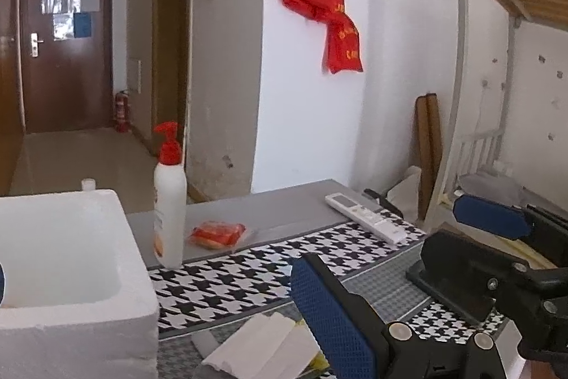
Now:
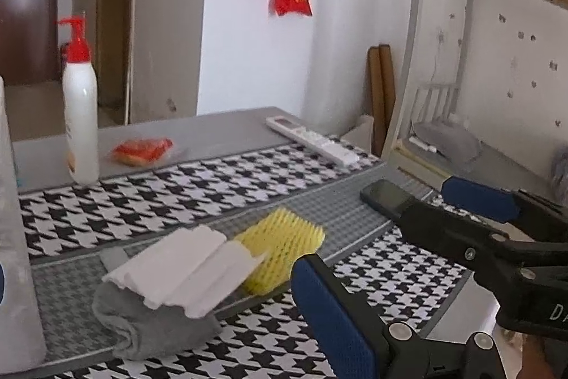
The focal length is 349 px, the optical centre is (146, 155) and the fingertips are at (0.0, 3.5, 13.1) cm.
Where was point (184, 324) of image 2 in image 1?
out of view
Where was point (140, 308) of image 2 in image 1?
out of view
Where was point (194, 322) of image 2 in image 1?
out of view
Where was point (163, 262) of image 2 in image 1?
[248, 348]
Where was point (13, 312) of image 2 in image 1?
out of view
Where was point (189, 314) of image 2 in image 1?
out of view
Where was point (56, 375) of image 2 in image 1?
out of view
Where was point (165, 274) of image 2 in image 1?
[252, 358]
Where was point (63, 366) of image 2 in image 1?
out of view
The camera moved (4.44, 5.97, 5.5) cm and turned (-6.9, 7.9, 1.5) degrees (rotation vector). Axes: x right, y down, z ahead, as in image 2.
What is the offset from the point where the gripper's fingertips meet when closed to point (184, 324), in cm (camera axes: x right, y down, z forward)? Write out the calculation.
Same point in image 1: out of view, so can't triangulate
Depth ≈ 20.6 cm
Right of the camera ≈ 2.5 cm
Down from the camera ≈ 10.9 cm
Offset = (right, down, depth) − fingertips = (2.5, 10.9, 20.6) − (0.0, 3.5, 13.1) = (2.5, 7.4, 7.5) cm
If I closed now, would that point be between the fingertips? no
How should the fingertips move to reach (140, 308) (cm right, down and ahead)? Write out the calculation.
Same point in image 1: out of view, so can't triangulate
Depth ≈ 22.1 cm
Right of the camera ≈ -0.4 cm
Down from the camera ≈ 10.4 cm
Offset = (right, down, depth) − fingertips = (-0.4, 10.4, 22.1) − (0.0, 3.5, 13.1) = (-0.4, 6.9, 9.0) cm
If I closed now, would that point be between the fingertips? no
